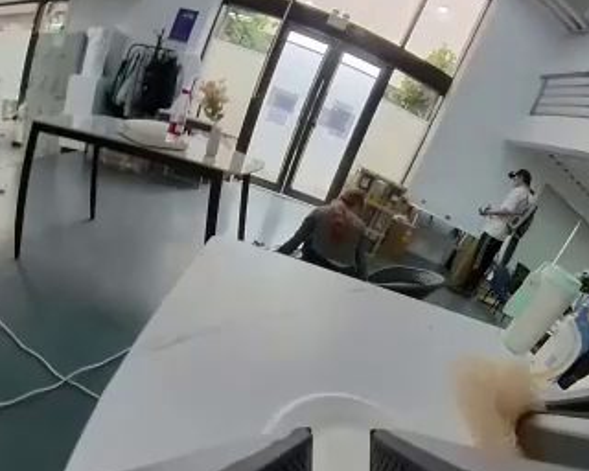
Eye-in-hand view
In this image, the depth of the spot at pixel column 339, row 387 is roughly 0.233 metres.
The direct distance between the spot at pixel column 166, row 289 and the spot at pixel column 207, row 429 works out to 1.546 metres.
The camera sees the spot at pixel column 234, row 344 at a depth of 0.244 metres.
